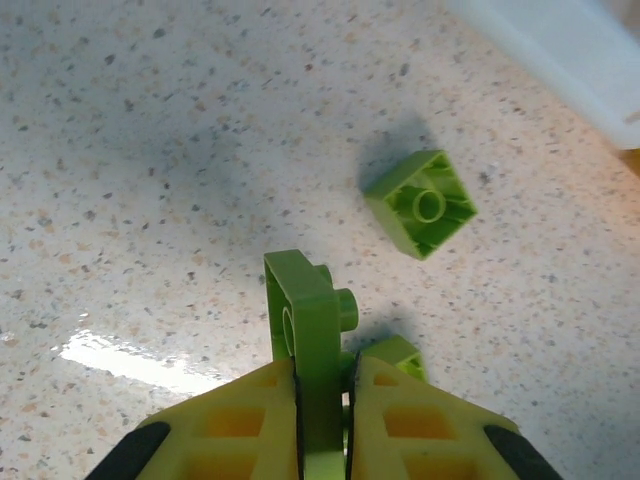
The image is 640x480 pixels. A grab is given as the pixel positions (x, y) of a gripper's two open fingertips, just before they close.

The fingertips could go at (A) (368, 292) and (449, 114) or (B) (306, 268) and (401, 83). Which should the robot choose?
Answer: A

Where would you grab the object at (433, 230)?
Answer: [[360, 243], [453, 163]]

